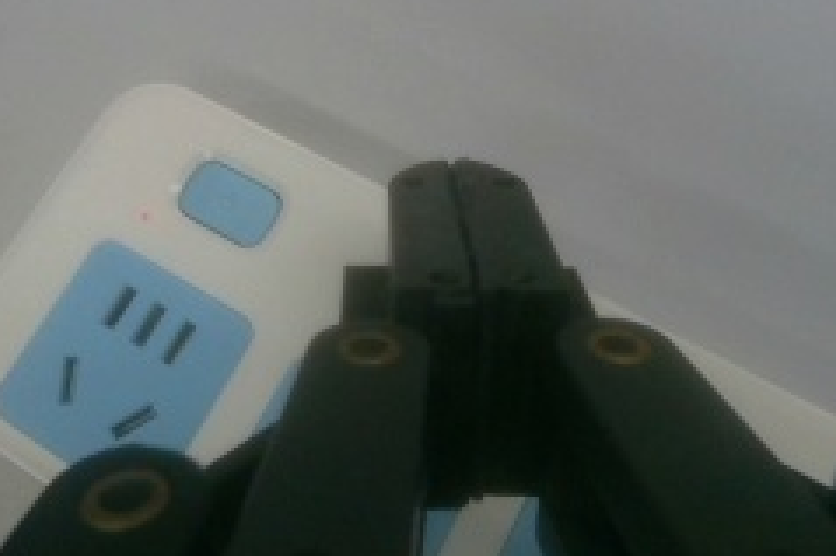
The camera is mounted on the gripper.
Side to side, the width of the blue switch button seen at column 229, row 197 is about 11 mm.
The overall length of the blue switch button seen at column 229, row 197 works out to 18 mm.
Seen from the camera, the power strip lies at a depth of 130 mm.
